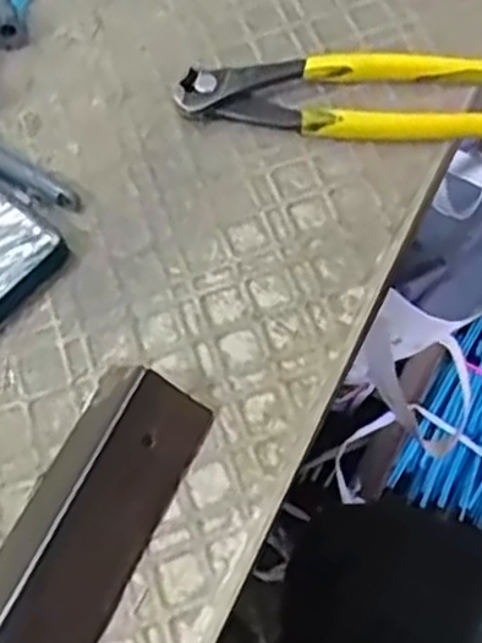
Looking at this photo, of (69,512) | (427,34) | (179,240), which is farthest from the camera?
(427,34)

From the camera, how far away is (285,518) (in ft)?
3.49

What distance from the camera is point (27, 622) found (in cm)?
31.2

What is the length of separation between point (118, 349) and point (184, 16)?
0.20 meters

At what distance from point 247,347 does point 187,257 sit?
0.172 feet

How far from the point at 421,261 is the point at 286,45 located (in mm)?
669

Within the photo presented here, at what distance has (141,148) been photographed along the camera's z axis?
41.2cm

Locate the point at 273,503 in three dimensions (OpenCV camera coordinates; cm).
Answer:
(1.2, 6.8, 32.7)

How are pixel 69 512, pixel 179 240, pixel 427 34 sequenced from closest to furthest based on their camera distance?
pixel 69 512 → pixel 179 240 → pixel 427 34

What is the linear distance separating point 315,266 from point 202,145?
0.09m

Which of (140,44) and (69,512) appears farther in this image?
(140,44)

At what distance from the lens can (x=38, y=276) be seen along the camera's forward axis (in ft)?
1.25

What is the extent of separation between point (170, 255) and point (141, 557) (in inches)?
5.16

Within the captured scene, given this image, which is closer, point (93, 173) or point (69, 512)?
point (69, 512)

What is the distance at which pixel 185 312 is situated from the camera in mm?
369

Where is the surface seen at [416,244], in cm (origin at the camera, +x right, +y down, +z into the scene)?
(21.0, -9.2, 103.0)

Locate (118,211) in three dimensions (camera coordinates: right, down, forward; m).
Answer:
(-0.056, -0.050, 0.397)

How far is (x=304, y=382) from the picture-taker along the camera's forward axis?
34.9 centimetres

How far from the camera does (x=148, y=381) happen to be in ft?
1.07

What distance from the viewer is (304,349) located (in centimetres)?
35.4

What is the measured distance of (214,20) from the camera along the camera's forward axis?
0.45 metres

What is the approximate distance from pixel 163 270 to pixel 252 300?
0.142 ft
